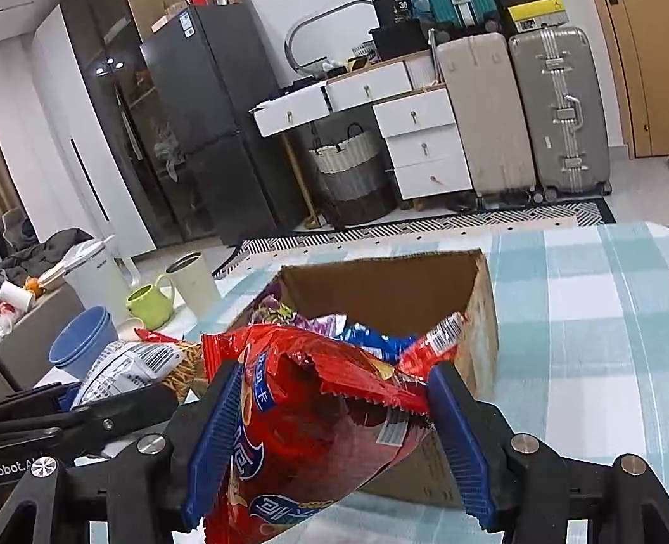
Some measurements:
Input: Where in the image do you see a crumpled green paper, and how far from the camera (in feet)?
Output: not in view
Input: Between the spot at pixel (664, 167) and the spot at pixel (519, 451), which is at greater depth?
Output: the spot at pixel (664, 167)
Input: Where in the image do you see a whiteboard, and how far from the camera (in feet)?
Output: whiteboard not found
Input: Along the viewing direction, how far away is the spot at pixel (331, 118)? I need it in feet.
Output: 7.4 feet
